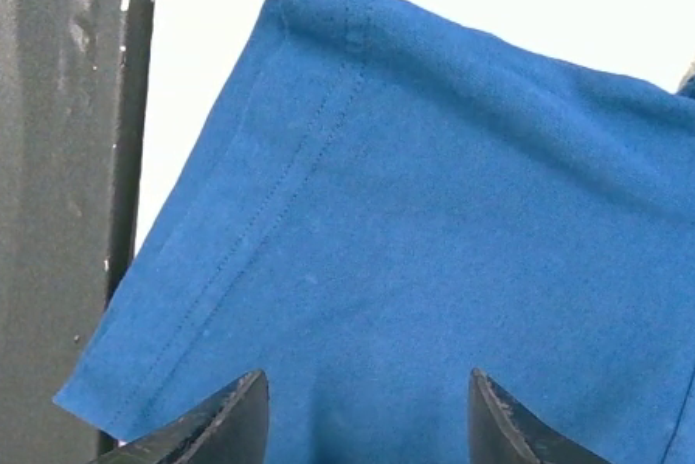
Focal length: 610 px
Question: what is distance of the creased t-shirt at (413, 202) to the camera
I need it in centimetres. Reply in plain English.
Answer: The creased t-shirt is at a depth of 18.0 centimetres.

Question: Which way should I jog the tool to line it up with the creased t-shirt, left or right? Reply in plain English.
Answer: With the gripper as reference, the creased t-shirt sits to the right.

